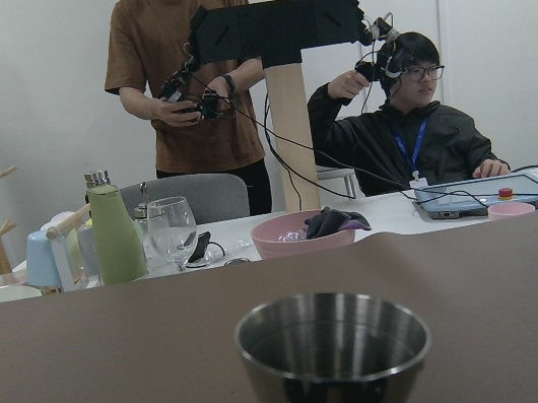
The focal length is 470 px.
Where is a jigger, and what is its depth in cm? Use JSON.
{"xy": [334, 359], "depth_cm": 15.1}
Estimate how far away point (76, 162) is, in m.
2.475
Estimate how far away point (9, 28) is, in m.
2.249
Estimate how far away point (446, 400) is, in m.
0.350
